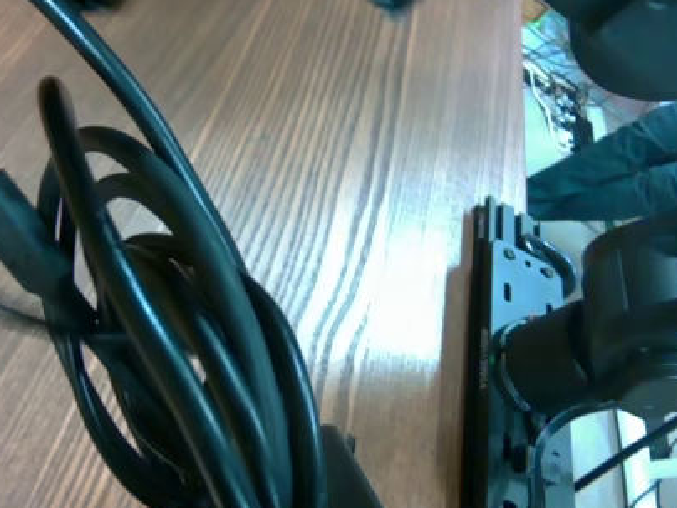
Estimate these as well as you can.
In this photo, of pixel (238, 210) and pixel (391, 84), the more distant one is pixel (391, 84).
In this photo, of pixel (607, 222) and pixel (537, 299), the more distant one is pixel (607, 222).
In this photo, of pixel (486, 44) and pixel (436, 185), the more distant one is pixel (486, 44).
